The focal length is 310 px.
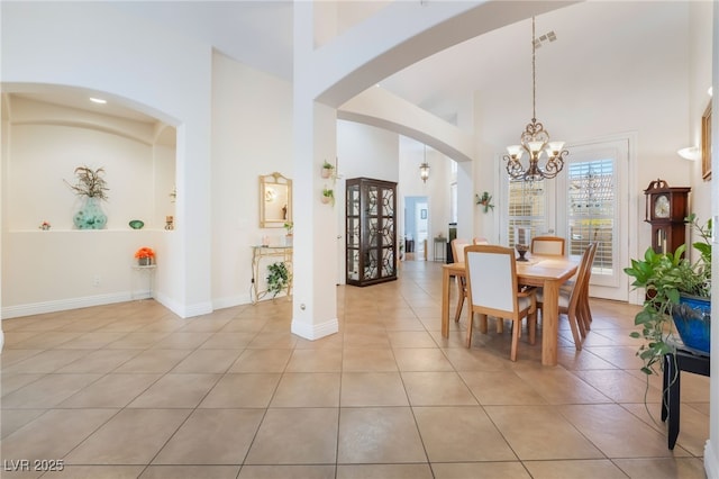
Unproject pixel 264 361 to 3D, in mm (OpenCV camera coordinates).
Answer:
(-783, 1005, 2531)

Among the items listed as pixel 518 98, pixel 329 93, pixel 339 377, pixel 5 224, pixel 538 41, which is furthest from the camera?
pixel 518 98

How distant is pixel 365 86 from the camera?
2805mm

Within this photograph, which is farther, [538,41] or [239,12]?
[538,41]

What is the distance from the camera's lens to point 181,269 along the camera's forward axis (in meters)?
3.82

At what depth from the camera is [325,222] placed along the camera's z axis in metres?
3.13

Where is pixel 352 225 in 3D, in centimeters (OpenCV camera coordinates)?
(-14, -27, 591)

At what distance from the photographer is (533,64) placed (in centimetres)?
471

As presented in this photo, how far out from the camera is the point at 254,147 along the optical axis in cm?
446

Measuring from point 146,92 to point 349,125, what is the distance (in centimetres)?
343

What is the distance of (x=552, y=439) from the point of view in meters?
1.59

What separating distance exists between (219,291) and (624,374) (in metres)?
4.31

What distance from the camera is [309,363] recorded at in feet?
8.14

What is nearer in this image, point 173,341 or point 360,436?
point 360,436

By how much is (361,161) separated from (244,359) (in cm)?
454

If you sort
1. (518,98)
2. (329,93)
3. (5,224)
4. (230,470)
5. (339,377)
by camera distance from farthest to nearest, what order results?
(518,98) → (5,224) → (329,93) → (339,377) → (230,470)

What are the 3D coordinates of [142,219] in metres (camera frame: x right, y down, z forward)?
(-3.53, -0.32, 4.98)

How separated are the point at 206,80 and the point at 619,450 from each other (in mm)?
5031

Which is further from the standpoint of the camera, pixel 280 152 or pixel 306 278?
pixel 280 152

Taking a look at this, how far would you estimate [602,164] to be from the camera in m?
4.66

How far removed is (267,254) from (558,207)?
473 centimetres

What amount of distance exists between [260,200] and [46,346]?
2.70 metres

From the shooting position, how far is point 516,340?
2.52 metres
